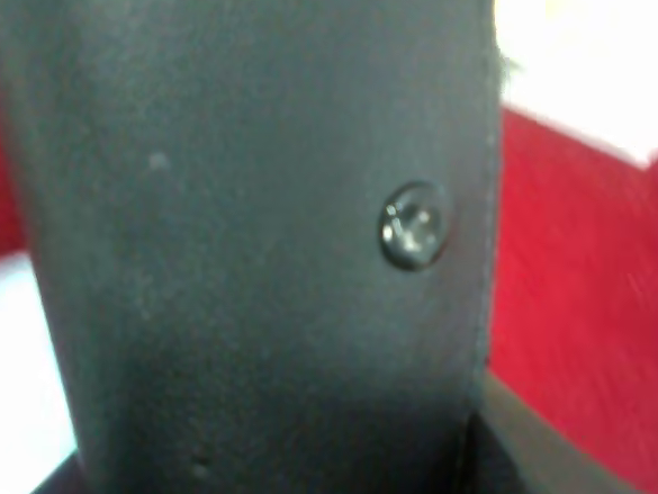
| the black case at (263, 268) distance from viewpoint | 7.8cm |
| estimated depth of the point at (127, 269) | 7.3cm |
| the point at (445, 410) depth estimate | 9.3cm |
